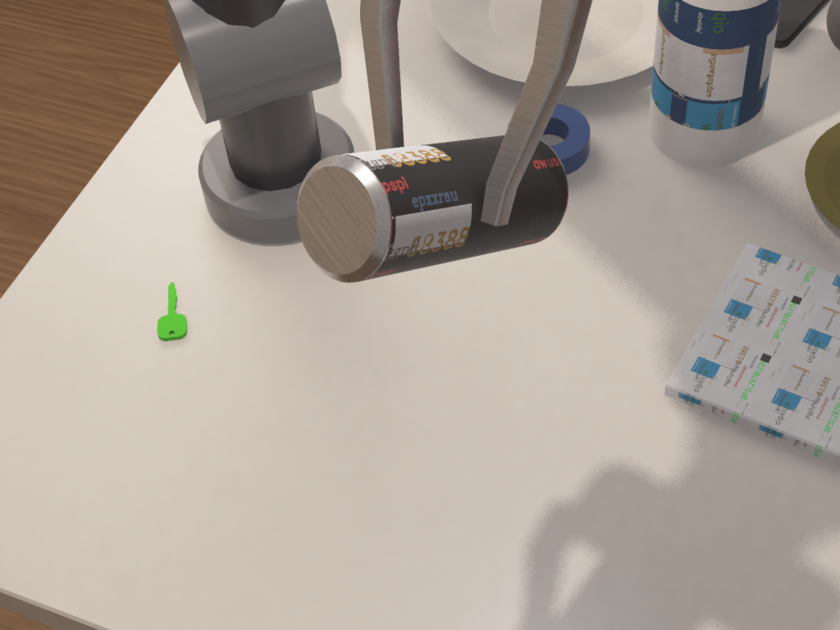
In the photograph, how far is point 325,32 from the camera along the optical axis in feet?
3.298

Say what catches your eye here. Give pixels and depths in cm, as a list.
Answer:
- can [421,207]: 60.2 cm

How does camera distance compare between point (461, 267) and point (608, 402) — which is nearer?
point (608, 402)

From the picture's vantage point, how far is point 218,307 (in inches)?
42.68

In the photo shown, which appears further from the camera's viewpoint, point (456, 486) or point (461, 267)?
point (461, 267)

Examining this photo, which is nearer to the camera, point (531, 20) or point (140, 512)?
point (140, 512)

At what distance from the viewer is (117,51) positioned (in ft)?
7.792

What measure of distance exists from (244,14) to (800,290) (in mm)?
436

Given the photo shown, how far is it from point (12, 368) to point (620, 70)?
0.534 m

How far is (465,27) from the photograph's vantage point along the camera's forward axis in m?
1.247

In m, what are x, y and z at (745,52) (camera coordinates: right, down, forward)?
(0.235, -0.190, 1.055)

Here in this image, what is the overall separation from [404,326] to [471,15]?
1.110 ft

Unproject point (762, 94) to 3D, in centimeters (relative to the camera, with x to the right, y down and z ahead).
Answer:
(26.0, -16.7, 110.8)

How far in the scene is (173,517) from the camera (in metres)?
0.971

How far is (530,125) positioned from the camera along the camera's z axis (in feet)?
1.988

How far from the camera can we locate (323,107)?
3.981 feet

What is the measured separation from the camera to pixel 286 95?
103.7 centimetres
